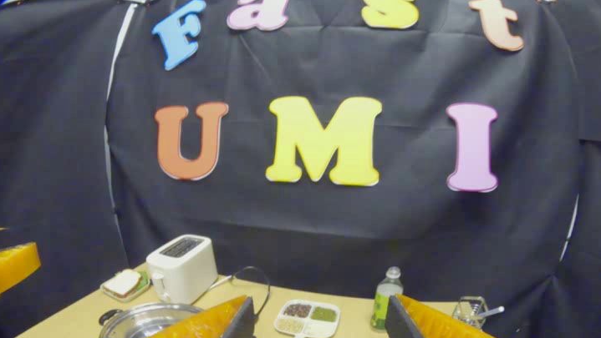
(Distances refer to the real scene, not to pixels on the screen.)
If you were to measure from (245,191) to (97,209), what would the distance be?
2.138 ft

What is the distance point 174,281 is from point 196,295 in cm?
10.8

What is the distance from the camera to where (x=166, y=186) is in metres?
0.92

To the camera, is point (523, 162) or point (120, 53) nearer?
point (523, 162)

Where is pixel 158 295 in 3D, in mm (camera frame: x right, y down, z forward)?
(-408, 382, 595)

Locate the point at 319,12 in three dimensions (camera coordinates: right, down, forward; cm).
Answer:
(5.8, -67.2, 84.9)

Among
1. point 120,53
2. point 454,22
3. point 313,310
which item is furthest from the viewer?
point 120,53

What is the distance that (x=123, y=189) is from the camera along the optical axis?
0.96 m

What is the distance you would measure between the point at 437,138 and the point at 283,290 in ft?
2.39

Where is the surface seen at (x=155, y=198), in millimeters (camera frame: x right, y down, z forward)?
(-563, 112, 920)

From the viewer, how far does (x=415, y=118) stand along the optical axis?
0.79 metres

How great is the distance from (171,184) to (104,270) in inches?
21.13

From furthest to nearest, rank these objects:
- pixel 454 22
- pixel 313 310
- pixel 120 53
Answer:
pixel 120 53, pixel 454 22, pixel 313 310

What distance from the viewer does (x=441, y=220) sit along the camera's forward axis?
2.456ft

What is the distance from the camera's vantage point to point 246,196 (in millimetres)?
850

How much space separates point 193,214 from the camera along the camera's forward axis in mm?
873

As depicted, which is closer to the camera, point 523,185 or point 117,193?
point 523,185

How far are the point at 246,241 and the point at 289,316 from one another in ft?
1.14

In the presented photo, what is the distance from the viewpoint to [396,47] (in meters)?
0.79

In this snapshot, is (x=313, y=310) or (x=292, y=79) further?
(x=292, y=79)

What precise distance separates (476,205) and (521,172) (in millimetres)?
215

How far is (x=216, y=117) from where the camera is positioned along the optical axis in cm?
86.1

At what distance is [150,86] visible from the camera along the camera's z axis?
91.1 centimetres
